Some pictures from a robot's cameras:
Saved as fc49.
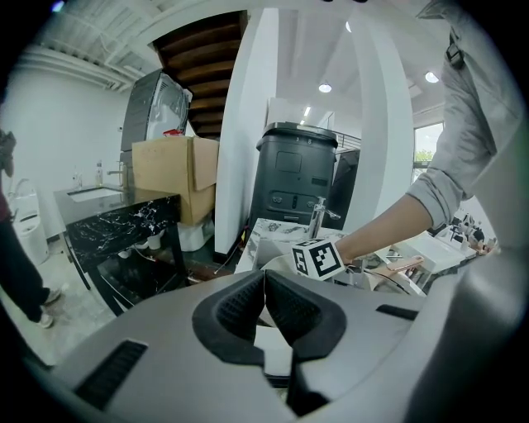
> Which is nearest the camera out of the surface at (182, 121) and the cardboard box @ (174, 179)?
The cardboard box @ (174, 179)
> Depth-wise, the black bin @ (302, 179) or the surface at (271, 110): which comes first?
The black bin @ (302, 179)
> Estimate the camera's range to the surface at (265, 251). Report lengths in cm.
About 46.2 cm
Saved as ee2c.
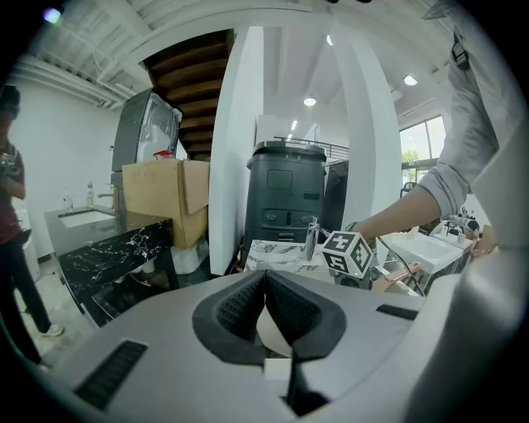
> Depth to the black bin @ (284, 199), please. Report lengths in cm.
About 82.4 cm
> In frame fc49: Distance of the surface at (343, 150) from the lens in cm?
About 101.0 cm
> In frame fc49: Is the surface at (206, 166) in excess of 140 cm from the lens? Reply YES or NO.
NO
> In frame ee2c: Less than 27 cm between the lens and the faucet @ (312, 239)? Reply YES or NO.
NO
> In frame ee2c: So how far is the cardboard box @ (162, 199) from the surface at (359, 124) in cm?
About 118.4 cm
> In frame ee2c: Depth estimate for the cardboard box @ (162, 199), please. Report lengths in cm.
About 52.9 cm
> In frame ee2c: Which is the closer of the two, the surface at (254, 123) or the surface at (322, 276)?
The surface at (322, 276)
